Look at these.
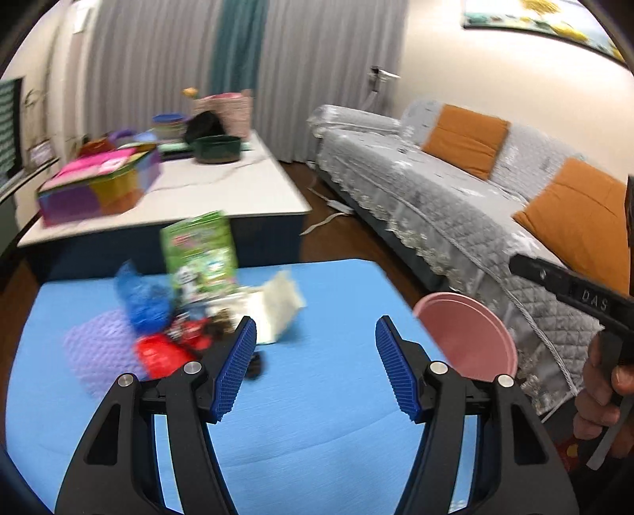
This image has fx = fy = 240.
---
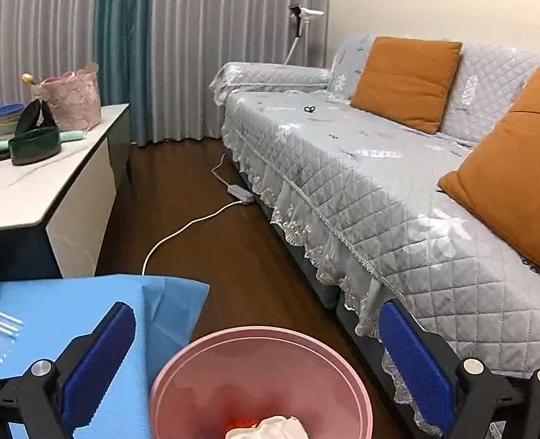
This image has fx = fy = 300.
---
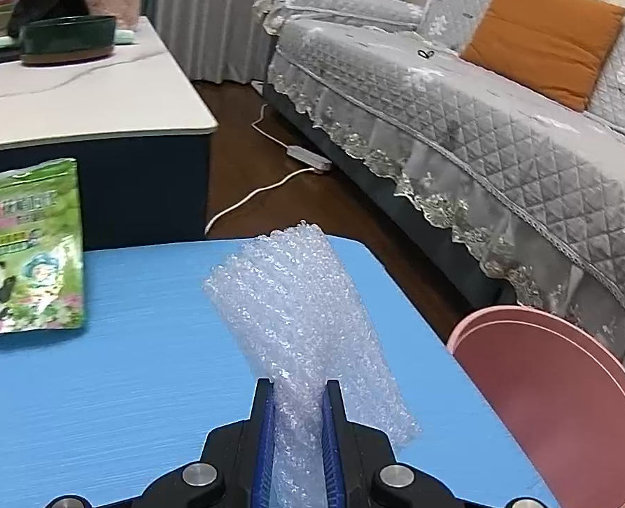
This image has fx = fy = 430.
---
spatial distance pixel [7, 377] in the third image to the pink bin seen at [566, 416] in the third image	54.9 centimeters
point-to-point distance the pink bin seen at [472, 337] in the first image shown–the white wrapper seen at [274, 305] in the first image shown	46.8 centimeters
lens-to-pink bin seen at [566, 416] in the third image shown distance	42.3 centimeters
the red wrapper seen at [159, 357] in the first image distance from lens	20.0 centimeters
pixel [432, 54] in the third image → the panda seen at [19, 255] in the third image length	123.3 centimeters
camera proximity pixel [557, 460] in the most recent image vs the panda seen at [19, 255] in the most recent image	the panda seen at [19, 255] in the most recent image
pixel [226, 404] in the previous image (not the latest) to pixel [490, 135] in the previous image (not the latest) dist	64.6 centimeters
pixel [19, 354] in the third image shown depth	22.1 centimeters
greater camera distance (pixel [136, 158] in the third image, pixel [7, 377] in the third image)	pixel [136, 158] in the third image
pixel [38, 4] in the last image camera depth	50.4 centimeters
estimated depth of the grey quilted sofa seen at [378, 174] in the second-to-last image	52.6 centimeters
